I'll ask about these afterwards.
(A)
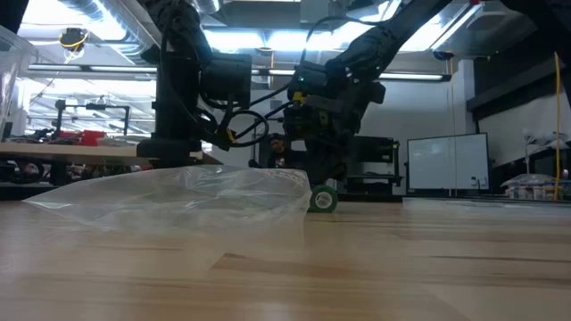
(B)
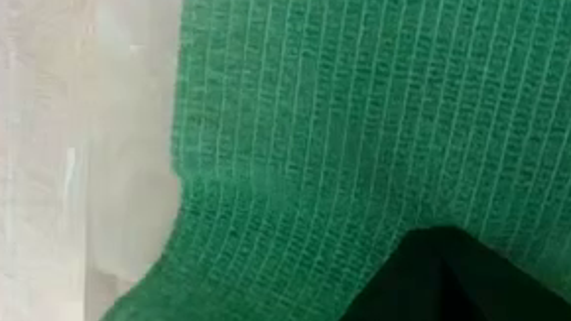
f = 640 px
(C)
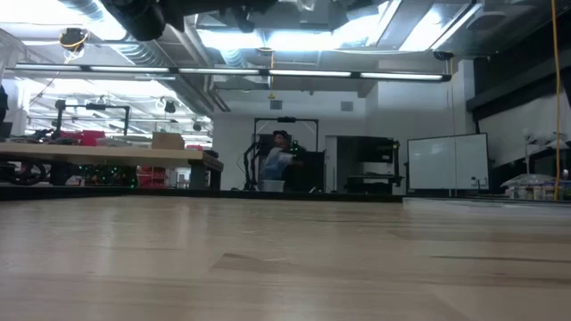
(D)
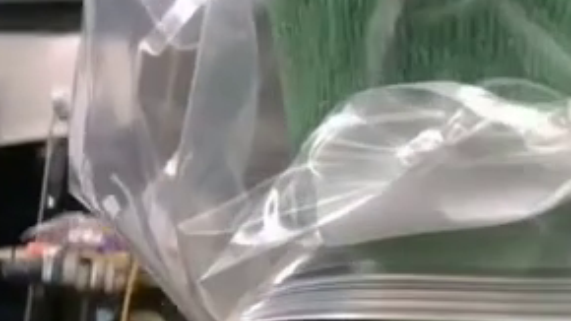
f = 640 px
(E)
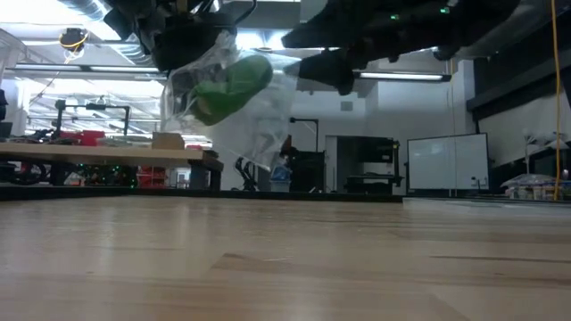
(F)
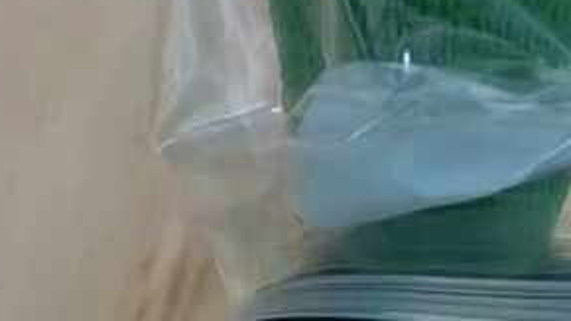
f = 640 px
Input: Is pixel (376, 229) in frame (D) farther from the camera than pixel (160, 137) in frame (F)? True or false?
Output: False.
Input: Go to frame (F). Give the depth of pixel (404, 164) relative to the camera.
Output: 7.5 cm.
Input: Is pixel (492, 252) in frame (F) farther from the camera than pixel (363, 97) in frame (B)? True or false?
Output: False.
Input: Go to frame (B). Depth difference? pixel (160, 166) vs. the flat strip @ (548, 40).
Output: 2.3 cm.
